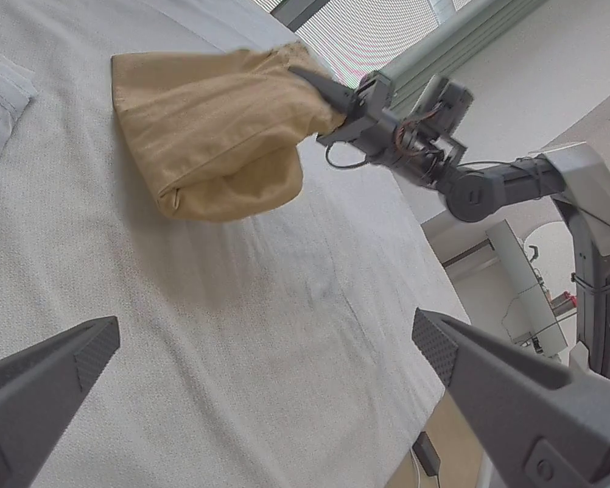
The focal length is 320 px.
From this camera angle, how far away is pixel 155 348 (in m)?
0.228

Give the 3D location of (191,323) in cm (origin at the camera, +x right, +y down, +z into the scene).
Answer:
(-9.5, 7.2, 26.5)

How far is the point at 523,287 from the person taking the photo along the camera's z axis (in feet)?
6.895

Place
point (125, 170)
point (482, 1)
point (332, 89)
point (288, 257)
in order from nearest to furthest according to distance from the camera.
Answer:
point (125, 170) → point (332, 89) → point (288, 257) → point (482, 1)

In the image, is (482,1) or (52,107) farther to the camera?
(482,1)

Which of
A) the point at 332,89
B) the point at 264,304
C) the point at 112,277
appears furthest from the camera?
the point at 264,304

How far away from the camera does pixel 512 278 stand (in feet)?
7.030

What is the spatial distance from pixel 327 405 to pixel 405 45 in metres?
1.973

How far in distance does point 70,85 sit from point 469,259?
271.7cm

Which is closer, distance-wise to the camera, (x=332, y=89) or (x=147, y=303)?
(x=147, y=303)

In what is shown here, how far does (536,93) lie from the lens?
1632 mm

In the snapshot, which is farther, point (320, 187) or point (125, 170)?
point (320, 187)

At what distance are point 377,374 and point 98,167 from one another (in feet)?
1.502

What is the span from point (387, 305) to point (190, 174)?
0.479 m

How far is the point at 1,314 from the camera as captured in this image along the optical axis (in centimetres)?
14.4

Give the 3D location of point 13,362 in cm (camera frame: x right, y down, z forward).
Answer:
(-6.2, 3.1, 5.2)

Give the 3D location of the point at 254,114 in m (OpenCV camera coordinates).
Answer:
(-0.041, -0.106, 0.245)

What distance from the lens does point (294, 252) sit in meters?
0.442

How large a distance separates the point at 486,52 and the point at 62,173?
96.03 inches

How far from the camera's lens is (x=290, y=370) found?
1.109 ft

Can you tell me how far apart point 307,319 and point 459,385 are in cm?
32.4

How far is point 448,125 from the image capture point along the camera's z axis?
0.339 meters

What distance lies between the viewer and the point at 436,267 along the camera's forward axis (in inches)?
44.42
